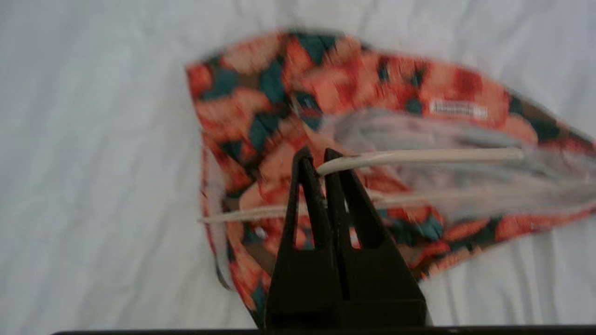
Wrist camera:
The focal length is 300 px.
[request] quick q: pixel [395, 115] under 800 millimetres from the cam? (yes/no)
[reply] yes
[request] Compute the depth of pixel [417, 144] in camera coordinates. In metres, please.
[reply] 0.310 metres from the camera.
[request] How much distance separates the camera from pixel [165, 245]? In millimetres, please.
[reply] 377 millimetres.
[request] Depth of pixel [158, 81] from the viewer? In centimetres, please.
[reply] Close to 42.8 centimetres.
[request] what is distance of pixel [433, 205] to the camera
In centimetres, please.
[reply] About 30.1 centimetres from the camera.
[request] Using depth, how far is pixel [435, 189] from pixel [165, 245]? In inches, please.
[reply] Roughly 12.8 inches in a straight line.
